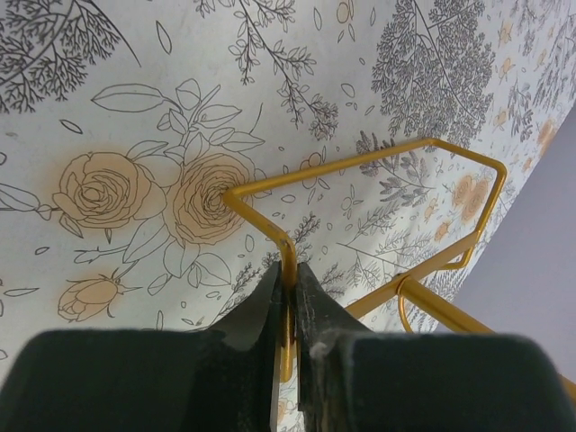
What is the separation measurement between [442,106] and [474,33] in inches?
1.79

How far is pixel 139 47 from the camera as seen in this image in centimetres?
10.1

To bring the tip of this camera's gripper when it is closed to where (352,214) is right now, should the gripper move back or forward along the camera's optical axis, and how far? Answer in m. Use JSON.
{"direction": "forward", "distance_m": 0.058}

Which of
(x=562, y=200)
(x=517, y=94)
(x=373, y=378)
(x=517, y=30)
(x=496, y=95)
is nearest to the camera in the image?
(x=373, y=378)

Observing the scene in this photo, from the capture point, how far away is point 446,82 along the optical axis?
21.5cm

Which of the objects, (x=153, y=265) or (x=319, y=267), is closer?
(x=153, y=265)

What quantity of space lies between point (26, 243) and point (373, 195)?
171mm

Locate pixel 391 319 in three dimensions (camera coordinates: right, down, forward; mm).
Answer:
(91, 91, 319)

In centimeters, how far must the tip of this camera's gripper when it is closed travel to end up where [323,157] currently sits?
5.6

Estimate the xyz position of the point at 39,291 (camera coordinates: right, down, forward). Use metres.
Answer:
(-0.081, 0.023, 0.111)

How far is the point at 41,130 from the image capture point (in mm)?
95

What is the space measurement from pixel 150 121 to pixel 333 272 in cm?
14.5

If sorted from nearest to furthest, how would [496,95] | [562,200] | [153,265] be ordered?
1. [153,265]
2. [496,95]
3. [562,200]

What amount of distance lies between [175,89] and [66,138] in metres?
0.035

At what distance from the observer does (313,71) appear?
14.6cm

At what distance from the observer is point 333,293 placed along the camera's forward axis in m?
0.232

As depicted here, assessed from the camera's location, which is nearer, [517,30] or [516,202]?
[517,30]

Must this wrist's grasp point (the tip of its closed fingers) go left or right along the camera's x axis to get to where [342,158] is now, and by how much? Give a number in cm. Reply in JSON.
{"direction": "right", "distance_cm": 2.7}

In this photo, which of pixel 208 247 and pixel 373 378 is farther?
pixel 208 247

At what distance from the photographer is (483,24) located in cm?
21.5

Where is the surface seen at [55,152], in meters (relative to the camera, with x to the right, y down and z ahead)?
(-0.067, -0.019, 0.099)

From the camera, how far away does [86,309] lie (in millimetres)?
124

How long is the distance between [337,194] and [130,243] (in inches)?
4.26

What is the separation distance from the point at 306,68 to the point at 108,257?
0.342 ft

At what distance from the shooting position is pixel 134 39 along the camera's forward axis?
100mm

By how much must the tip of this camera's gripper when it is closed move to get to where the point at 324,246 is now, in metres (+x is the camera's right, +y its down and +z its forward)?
(0.020, -0.004, 0.053)

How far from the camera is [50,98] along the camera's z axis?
9.3 cm
